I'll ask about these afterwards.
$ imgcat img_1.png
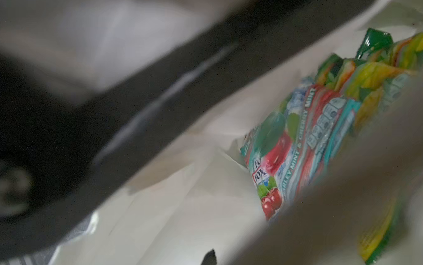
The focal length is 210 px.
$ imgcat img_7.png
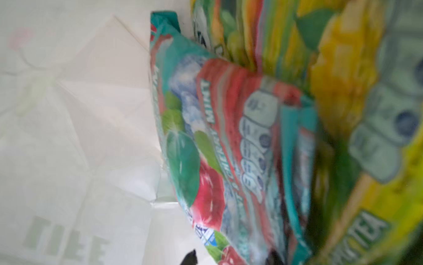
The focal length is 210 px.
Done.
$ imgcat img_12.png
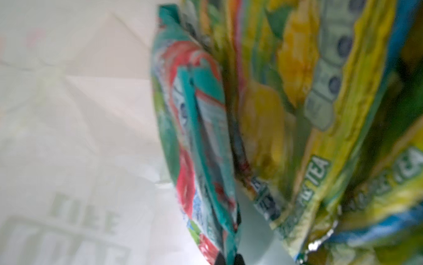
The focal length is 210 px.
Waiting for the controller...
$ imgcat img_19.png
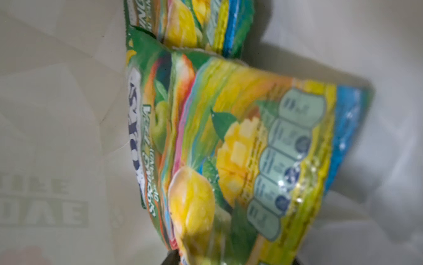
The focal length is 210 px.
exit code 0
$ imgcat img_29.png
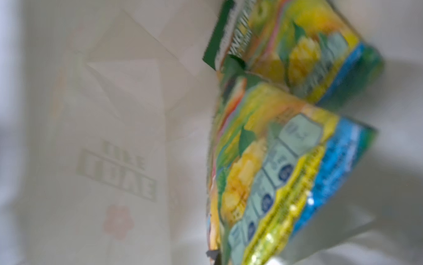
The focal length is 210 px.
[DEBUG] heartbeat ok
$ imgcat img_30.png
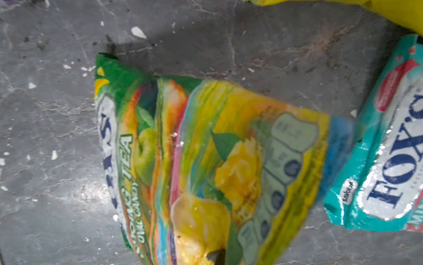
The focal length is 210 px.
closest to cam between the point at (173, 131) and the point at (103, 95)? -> The point at (173, 131).
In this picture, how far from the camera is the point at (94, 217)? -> Around 6.8 inches.
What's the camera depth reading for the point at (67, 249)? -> Around 7.2 inches.
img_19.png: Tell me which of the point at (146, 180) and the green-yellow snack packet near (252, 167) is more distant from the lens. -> The point at (146, 180).
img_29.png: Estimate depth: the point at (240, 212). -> Around 2.8 inches.
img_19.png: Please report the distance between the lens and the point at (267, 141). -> Around 2.7 inches.
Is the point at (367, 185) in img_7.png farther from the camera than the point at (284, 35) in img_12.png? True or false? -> False.
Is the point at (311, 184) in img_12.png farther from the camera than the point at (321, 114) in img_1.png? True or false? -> False.
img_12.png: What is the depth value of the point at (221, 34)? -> Around 3.7 inches.
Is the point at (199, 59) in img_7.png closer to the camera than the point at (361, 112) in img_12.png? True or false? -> False.
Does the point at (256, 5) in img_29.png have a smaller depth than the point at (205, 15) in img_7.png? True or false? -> False.
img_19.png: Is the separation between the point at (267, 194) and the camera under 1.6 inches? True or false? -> False.
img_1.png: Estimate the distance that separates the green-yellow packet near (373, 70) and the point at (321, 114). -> Around 1.8 inches.
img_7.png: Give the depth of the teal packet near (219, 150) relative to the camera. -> Around 3.5 inches.
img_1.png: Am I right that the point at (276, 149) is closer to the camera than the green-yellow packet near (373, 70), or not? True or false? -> False.
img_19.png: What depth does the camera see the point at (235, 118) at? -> Around 3.0 inches.
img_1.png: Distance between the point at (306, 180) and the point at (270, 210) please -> Around 2.0 inches.
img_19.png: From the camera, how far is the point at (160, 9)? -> Around 4.8 inches.
